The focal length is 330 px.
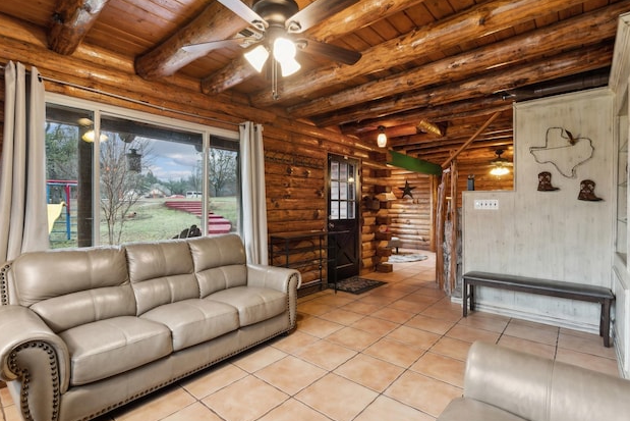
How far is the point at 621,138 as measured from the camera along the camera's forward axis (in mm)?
3122

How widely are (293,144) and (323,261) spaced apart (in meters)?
1.89

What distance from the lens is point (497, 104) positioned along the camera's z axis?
429 cm

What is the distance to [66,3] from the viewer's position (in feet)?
7.43

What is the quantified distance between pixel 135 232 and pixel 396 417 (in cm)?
285

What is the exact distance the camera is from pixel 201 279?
3112 millimetres

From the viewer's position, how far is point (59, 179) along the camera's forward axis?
287 cm

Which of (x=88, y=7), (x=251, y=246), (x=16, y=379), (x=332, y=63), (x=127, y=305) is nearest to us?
(x=16, y=379)

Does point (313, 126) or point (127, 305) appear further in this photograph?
point (313, 126)

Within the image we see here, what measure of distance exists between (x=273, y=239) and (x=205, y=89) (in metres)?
2.03

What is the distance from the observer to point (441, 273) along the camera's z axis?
5.18 m

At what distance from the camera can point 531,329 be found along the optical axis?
348 centimetres

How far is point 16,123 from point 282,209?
2.91 metres

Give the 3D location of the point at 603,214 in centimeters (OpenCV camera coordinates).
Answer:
(299, 4, 343)

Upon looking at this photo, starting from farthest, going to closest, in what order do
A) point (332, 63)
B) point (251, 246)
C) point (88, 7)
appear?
point (251, 246), point (332, 63), point (88, 7)

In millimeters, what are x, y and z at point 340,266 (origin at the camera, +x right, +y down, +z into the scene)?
(437, 967, 5688)

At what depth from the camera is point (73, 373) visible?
1.82 metres

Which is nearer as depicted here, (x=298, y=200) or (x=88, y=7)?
(x=88, y=7)

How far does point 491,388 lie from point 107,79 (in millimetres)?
3692

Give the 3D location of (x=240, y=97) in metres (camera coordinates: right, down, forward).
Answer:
(-0.95, -1.44, 4.20)

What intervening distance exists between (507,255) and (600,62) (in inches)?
83.7

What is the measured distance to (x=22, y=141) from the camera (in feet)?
8.13

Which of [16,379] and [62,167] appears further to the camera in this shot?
[62,167]
